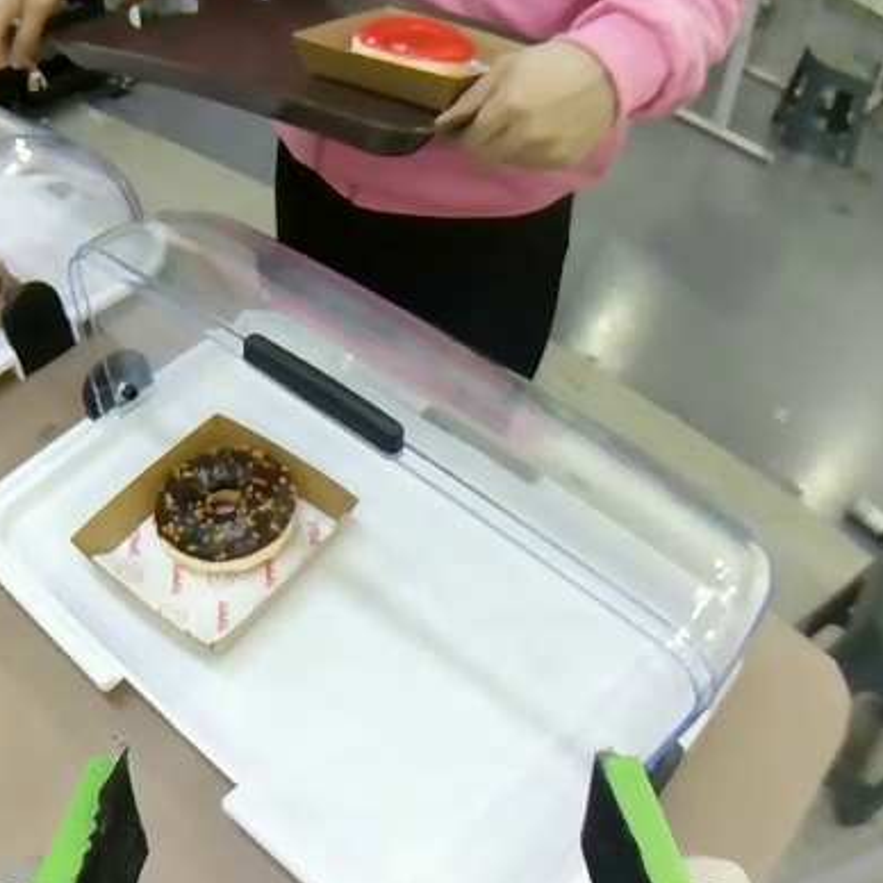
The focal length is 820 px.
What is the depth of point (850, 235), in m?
2.39
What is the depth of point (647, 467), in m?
0.37
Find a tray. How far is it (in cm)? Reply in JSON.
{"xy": [347, 779], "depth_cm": 45.4}
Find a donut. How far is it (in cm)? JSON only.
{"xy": [224, 510], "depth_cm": 53.2}
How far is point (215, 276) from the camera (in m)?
0.43
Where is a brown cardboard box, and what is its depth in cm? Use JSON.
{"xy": [119, 522], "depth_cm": 53.5}
